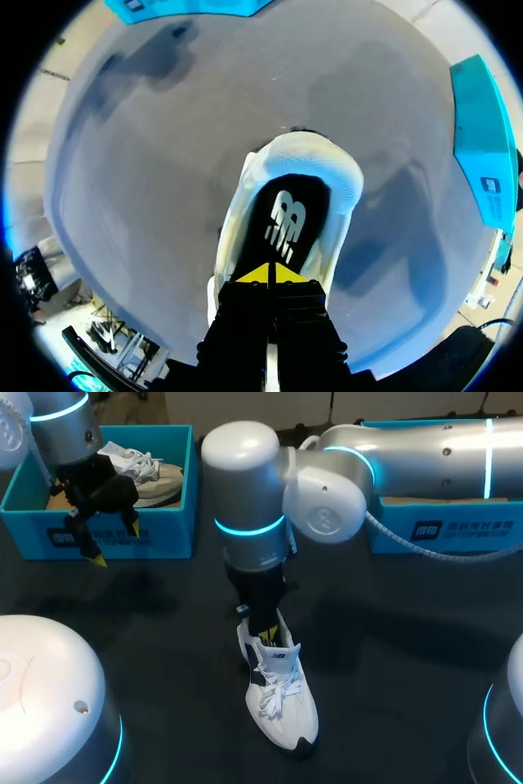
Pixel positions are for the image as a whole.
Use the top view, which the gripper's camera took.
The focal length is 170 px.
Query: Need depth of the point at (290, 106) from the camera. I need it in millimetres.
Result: ~162 millimetres
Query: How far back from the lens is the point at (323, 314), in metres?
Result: ~0.060 metres
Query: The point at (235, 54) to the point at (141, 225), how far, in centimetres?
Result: ~24.5 centimetres
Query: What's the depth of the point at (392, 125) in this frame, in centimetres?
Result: ~16.7 centimetres
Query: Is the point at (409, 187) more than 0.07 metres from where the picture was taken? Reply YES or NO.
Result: YES
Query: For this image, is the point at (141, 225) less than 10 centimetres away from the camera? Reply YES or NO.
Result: NO
